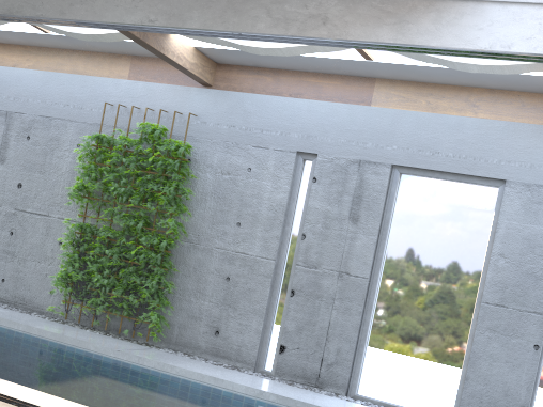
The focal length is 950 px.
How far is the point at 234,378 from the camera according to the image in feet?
31.7

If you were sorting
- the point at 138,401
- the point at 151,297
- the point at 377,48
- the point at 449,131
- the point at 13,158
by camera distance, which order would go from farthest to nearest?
the point at 13,158, the point at 151,297, the point at 449,131, the point at 138,401, the point at 377,48

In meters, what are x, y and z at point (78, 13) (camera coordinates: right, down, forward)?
(-1.34, -1.31, 6.60)

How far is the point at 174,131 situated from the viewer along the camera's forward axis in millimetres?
11192

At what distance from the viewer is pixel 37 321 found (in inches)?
437

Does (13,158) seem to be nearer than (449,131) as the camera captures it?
No

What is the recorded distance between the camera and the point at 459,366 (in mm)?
9547

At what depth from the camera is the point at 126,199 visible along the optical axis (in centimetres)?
1110

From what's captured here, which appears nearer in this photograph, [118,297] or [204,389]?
[204,389]

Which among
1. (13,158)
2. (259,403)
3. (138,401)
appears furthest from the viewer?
(13,158)

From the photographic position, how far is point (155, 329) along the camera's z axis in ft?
35.5

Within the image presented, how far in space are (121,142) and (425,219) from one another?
12.1ft

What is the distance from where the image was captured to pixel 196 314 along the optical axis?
10.8 meters

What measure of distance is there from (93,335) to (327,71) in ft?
13.1

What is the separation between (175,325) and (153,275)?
0.65 meters

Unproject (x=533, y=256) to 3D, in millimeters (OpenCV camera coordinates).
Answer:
(2522, 523, 9315)

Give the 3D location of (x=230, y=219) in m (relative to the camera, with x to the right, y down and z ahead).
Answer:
(-0.47, 0.18, 10.75)

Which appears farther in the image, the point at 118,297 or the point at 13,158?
the point at 13,158

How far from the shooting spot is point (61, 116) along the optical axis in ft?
39.1

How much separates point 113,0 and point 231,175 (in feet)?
14.7

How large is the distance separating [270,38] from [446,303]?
452cm

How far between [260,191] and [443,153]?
206cm

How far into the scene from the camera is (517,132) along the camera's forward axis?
952 centimetres
